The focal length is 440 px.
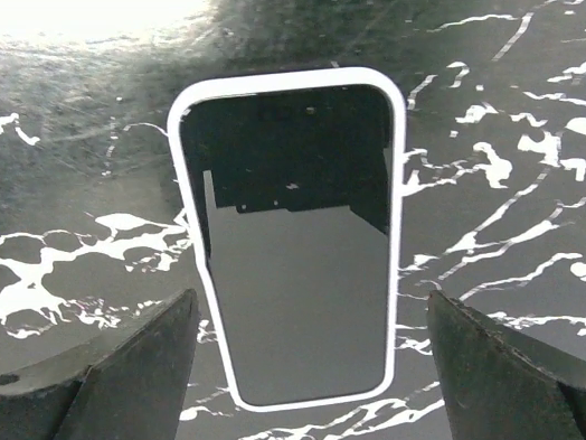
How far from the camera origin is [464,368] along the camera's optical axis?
0.107 meters

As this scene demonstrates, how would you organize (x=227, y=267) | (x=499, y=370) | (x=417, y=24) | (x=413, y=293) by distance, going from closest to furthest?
(x=499, y=370) < (x=417, y=24) < (x=227, y=267) < (x=413, y=293)

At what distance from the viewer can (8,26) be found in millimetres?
132

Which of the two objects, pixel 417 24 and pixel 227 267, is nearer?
pixel 417 24

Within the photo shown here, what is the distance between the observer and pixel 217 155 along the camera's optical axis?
14.9 cm

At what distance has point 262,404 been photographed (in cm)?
22.2

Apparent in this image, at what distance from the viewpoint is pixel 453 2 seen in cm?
13.8

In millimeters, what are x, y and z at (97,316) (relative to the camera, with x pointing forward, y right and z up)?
(185, -82, -40)

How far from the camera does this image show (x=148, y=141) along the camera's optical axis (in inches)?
5.95

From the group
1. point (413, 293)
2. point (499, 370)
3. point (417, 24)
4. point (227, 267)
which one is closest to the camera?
point (499, 370)

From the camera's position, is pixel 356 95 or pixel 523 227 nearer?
pixel 356 95

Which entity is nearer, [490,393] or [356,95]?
[490,393]

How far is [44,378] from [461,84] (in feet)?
0.481

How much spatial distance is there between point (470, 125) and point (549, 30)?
0.039 m

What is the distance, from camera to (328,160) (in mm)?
155

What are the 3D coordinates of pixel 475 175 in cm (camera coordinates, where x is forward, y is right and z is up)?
(16.9, 7.2, 1.8)

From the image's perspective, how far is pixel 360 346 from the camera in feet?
0.675

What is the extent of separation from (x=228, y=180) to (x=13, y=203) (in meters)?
0.076

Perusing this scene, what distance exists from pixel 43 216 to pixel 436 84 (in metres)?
0.147

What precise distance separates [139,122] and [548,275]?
18.8cm

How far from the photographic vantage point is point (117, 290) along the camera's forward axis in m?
0.180

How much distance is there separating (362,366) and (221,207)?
0.112m

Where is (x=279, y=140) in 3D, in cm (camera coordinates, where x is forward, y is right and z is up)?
(14.8, -0.5, 2.6)
